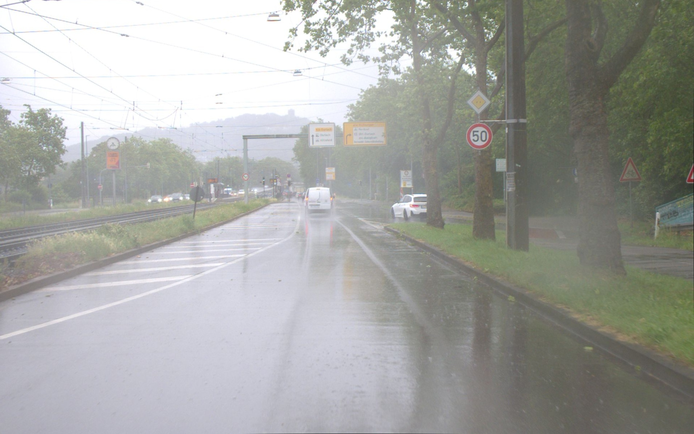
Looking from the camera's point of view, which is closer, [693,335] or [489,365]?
[693,335]

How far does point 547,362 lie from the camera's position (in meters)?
28.0

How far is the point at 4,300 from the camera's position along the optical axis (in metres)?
16.0

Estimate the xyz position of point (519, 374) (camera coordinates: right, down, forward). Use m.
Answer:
(3.96, 3.63, 27.95)

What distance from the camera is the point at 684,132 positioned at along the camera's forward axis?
50339 millimetres

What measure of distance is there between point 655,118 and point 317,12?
26.8m

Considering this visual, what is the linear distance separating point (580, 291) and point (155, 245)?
17189 millimetres

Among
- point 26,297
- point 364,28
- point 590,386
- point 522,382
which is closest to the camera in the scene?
point 26,297

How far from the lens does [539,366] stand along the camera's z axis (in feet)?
91.0

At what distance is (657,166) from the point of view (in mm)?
54636

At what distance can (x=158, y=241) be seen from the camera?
32.1m

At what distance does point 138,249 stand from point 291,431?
20871mm

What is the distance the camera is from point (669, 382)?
1007 cm

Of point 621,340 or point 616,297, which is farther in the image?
point 616,297

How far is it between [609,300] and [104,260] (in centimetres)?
1175

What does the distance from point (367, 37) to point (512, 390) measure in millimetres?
19380

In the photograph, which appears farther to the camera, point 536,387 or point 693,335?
point 536,387

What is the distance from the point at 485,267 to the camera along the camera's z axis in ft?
74.6

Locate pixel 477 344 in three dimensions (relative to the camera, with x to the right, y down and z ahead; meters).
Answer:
(3.04, 2.99, 28.26)

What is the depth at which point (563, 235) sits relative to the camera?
27.8m

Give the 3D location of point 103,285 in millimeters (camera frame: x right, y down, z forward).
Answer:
(-3755, 1126, 19283)

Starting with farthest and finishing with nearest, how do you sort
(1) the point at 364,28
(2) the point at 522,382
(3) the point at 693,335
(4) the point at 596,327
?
1. (1) the point at 364,28
2. (2) the point at 522,382
3. (4) the point at 596,327
4. (3) the point at 693,335

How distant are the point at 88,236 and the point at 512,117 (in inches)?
419
